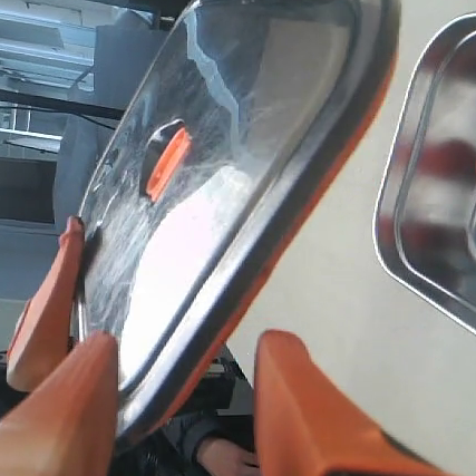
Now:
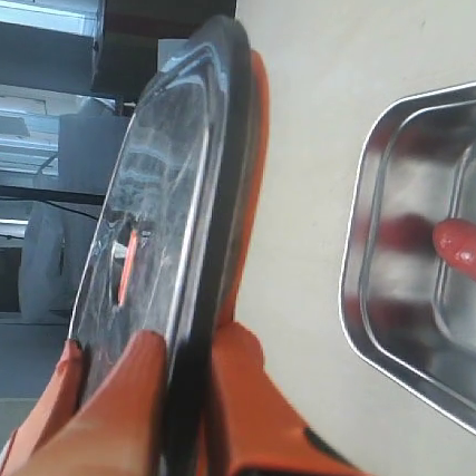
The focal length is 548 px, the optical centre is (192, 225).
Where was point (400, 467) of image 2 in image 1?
[416, 381]
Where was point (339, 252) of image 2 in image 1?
[377, 175]
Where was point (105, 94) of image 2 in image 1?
[143, 6]
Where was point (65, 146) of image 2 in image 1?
[101, 59]
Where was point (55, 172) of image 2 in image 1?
[89, 87]
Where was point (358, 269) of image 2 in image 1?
[396, 191]
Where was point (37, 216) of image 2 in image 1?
[71, 130]
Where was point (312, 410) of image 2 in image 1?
[334, 327]
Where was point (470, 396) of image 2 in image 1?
out of view
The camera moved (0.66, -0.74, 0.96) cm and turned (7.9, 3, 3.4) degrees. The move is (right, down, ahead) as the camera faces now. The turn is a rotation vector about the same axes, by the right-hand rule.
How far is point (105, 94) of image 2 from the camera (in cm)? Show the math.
Match in image 1: (143, 6)
Lens distortion: small
Corrected for the turn = (143, 6) rotated by (-7.9, -3, -3.4) degrees = (106, 92)
Parallax in y = 92 − 94 = -2 px, too small to triangulate
Estimated depth ≈ 215.2 cm
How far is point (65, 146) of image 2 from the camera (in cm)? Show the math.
Match in image 1: (101, 59)
Lens distortion: small
Corrected for the turn = (101, 59) rotated by (-7.9, -3, -3.4) degrees = (67, 144)
Parallax in x = 67 − 65 = 2 px, too small to triangulate
Estimated depth ≈ 195.6 cm
